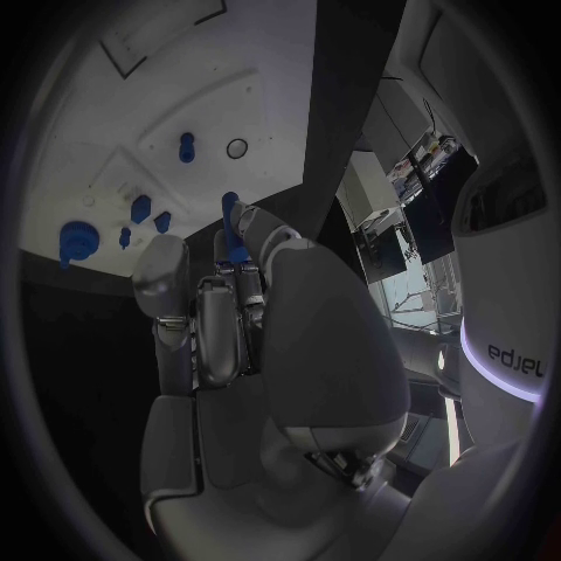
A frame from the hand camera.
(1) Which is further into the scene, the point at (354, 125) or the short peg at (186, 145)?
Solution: the point at (354, 125)
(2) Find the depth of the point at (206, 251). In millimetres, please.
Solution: around 322 millimetres
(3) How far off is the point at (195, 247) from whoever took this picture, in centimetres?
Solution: around 28.6 centimetres
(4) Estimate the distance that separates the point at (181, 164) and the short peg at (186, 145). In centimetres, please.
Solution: around 3.2 centimetres
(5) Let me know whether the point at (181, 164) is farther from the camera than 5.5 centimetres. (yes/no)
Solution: yes
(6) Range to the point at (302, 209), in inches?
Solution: around 12.7 inches
